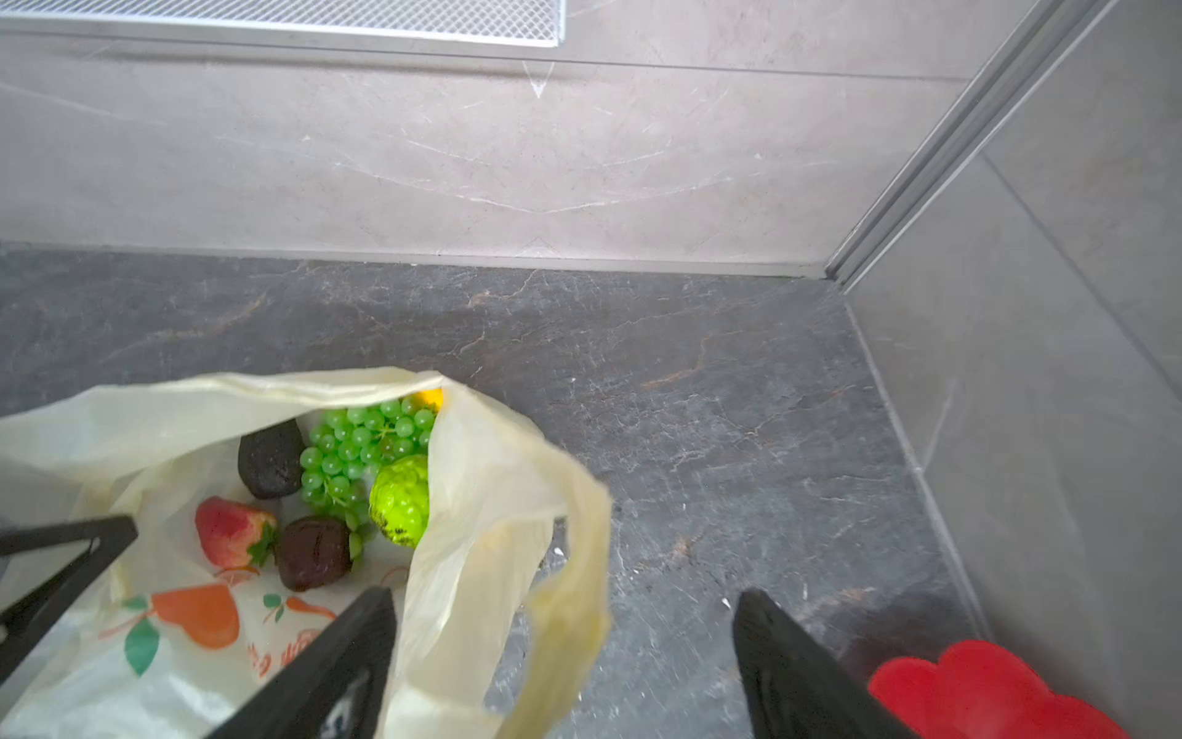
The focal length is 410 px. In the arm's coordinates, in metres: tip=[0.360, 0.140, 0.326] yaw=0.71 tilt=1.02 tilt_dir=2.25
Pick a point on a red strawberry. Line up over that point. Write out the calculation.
Red strawberry: pixel (233, 531)
Where the gripper would land: (544, 632)
Offset right in the picture ≈ -0.273 m
Offset up in the picture ≈ 0.074 m
Picture right, in the arm's axes = (cos(yaw), sin(yaw)) = (cos(0.71), sin(0.71)) = (0.758, 0.652)
Picture up, in the arm's axes = (-sin(yaw), cos(yaw)) = (-0.652, 0.758)
Move = offset right * picture right + offset up * picture up = -0.273 * (0.758, 0.652) + 0.074 * (-0.652, 0.758) = (-0.255, -0.122) m
New position = tip + move = (0.360, 0.140) + (-0.255, -0.122) = (0.105, 0.018) m
Length of the move = sqrt((-0.255)^2 + (-0.122)^2) = 0.283 m
Lined up before moving (within 0.02 m)? 0.283 >= 0.02, so no
